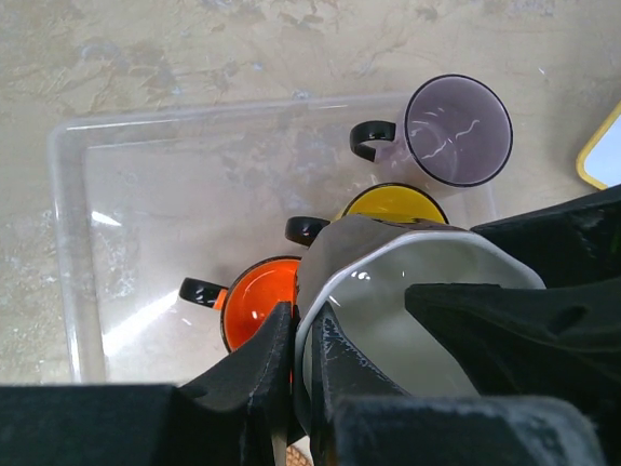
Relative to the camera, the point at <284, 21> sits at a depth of 16 inches.
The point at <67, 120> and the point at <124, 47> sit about 3 inches from each other.
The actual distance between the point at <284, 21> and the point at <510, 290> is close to 15 inches.
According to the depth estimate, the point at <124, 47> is 15 inches from the camera.
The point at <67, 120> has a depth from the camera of 14 inches.
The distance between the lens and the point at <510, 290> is 4 inches.
